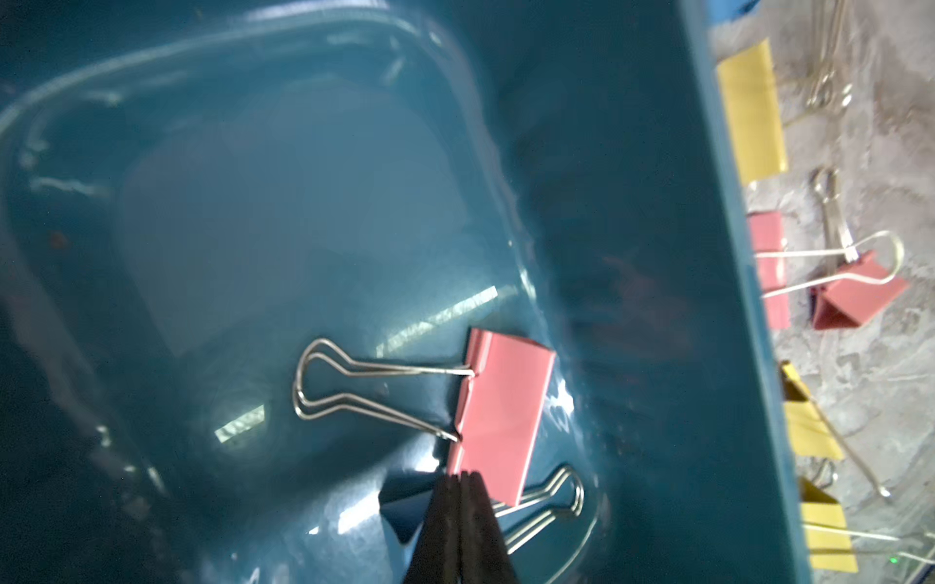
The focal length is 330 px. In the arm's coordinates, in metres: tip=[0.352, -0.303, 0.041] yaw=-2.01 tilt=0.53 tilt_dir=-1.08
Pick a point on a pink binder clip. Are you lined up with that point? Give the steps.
Pink binder clip: pixel (500, 414)
Spot straight below the gripper: (441, 452)
Offset right in the picture ≈ 0.017 m
Offset up in the picture ≈ 0.016 m
Picture right, in the arm's axes = (cos(yaw), sin(yaw)) = (cos(-2.01), sin(-2.01)) = (-0.425, -0.905)
Picture up, in the arm's axes = (-sin(yaw), cos(yaw)) = (0.905, -0.425)
Move = offset right × picture right + offset up × picture up = 0.017 × (-0.425, -0.905) + 0.016 × (0.905, -0.425) = (0.007, -0.022) m
Target = tip + move = (0.352, -0.303) + (0.007, -0.022) = (0.359, -0.325) m
Length of the move = √(0.007² + (-0.022)²) = 0.023 m
Lined up (within 0.02 m)? 0.023 ≥ 0.02, so no
